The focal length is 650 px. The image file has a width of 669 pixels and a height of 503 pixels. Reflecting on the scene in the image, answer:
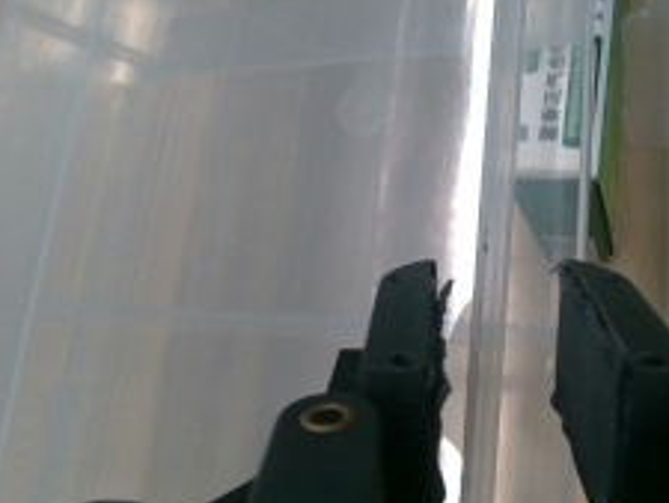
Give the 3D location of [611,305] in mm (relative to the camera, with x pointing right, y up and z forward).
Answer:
(39, -7, 86)

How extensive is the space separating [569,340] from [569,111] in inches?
3.90

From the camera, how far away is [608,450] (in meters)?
0.08

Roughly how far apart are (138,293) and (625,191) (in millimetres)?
223

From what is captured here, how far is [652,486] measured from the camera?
0.07 m

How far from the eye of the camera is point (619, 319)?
0.08 meters

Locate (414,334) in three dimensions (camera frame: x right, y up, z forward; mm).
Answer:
(11, -11, 87)

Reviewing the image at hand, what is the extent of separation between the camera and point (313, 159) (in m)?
0.30

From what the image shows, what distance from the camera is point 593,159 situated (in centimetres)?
17.4

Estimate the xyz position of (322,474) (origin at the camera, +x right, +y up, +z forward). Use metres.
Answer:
(-0.001, -0.022, 0.065)

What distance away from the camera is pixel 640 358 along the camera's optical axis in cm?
7.3

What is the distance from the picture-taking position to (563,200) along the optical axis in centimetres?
17.8

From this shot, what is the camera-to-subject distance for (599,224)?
8.23 inches

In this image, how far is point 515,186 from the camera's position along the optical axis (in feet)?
0.59
